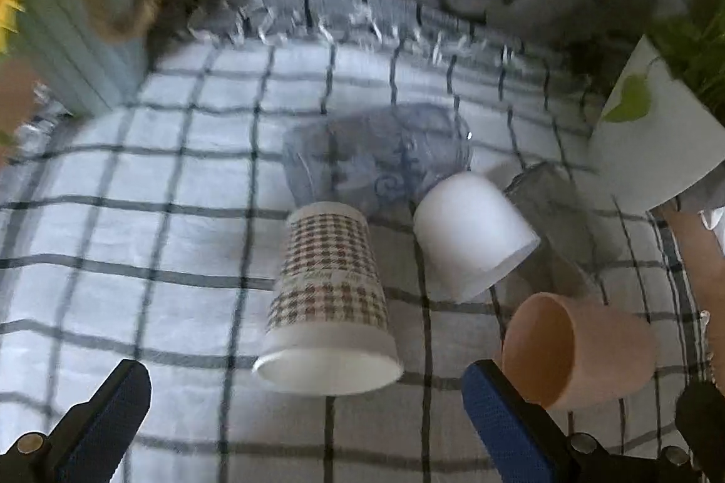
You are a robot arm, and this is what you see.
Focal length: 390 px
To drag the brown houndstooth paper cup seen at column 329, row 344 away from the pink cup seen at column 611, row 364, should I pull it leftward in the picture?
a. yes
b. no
a. yes
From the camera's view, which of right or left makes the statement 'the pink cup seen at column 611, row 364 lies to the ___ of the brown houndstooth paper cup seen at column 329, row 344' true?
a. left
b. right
b. right
